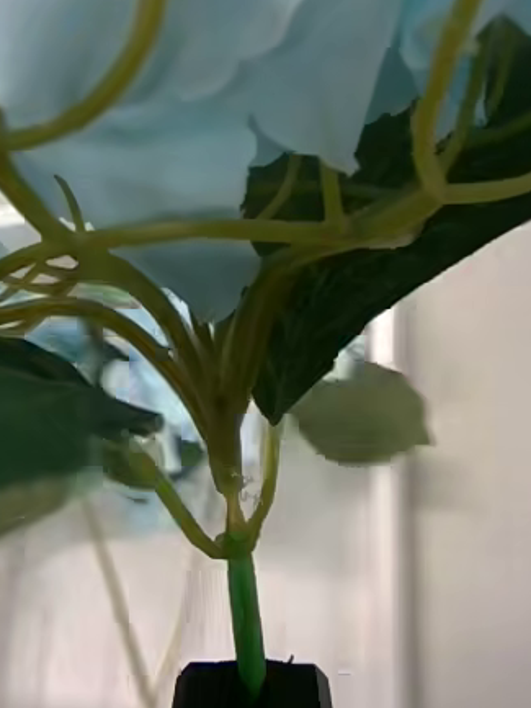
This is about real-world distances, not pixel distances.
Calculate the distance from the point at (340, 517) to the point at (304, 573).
1.6 in

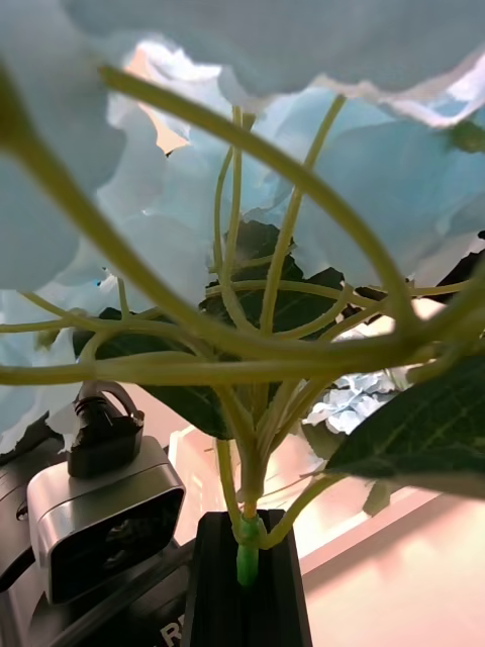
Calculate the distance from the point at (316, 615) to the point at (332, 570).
1.9 in

